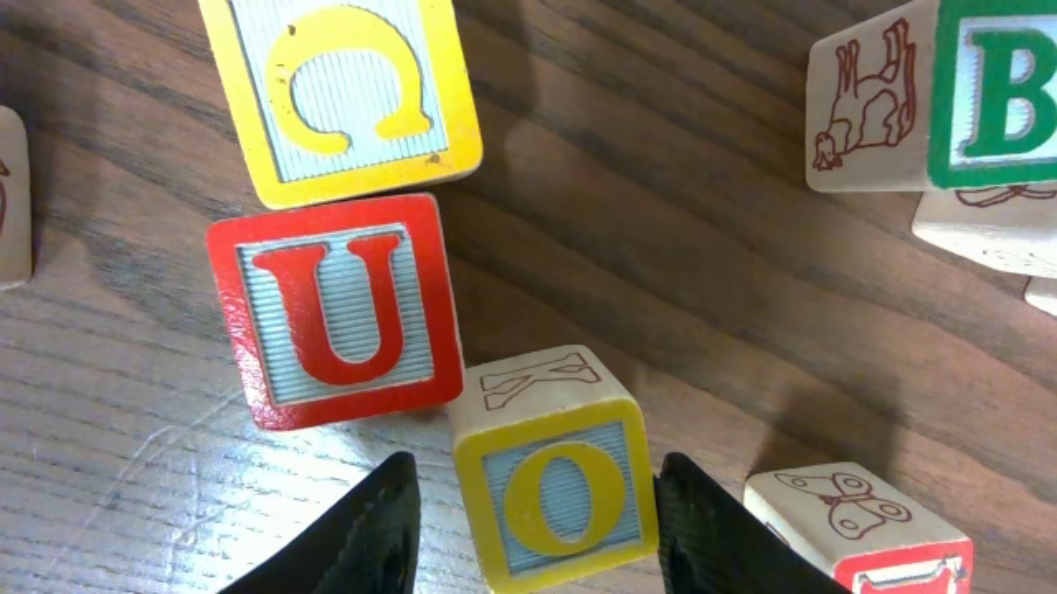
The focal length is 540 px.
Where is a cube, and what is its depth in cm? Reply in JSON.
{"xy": [332, 271], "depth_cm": 7.1}
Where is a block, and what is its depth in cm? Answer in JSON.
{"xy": [549, 429], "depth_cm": 8.1}
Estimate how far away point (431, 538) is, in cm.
11.4
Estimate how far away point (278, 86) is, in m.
0.066
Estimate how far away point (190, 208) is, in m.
0.094
